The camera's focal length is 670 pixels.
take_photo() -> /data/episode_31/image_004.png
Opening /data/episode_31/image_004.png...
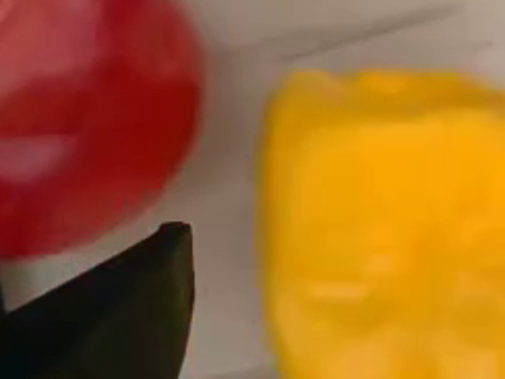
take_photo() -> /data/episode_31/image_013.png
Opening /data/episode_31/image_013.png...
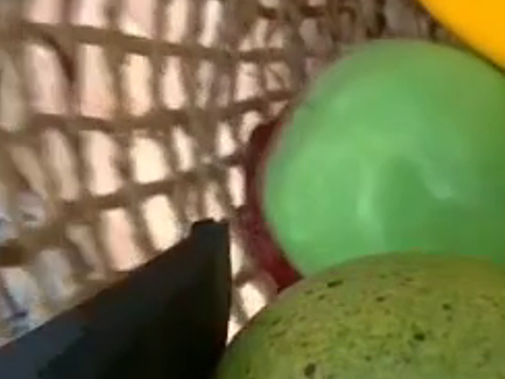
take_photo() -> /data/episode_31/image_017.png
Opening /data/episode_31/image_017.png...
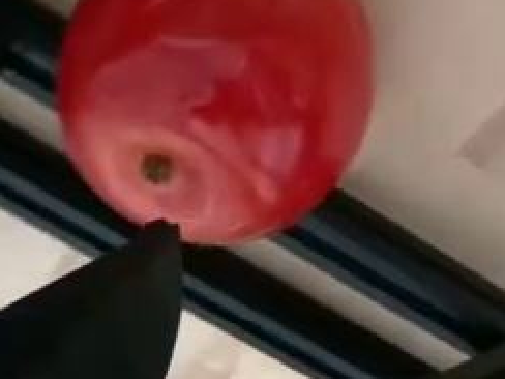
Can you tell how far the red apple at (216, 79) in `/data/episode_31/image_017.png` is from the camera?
0.152 metres
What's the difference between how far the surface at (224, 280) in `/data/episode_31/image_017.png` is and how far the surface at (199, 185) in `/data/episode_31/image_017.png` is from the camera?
0.090 metres
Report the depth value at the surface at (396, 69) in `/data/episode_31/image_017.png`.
0.205 metres
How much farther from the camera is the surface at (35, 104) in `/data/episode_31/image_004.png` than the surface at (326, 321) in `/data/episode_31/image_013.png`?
0.061 metres
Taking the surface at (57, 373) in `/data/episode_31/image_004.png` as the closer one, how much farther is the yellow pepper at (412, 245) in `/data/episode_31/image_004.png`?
0.064 metres
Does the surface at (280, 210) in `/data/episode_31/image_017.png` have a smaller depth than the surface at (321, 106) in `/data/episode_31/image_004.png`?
no
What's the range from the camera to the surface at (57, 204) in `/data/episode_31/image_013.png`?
0.202 metres
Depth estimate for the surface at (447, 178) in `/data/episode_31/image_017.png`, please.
0.224 metres
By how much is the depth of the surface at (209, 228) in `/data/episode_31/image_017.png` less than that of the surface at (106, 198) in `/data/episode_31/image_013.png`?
0.057 metres
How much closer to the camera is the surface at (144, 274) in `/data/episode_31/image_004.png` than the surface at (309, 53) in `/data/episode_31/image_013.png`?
0.218 metres
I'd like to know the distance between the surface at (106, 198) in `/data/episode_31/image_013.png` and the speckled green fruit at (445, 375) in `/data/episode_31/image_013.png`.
0.171 metres
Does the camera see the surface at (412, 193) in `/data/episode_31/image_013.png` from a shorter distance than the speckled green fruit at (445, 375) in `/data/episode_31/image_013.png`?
no
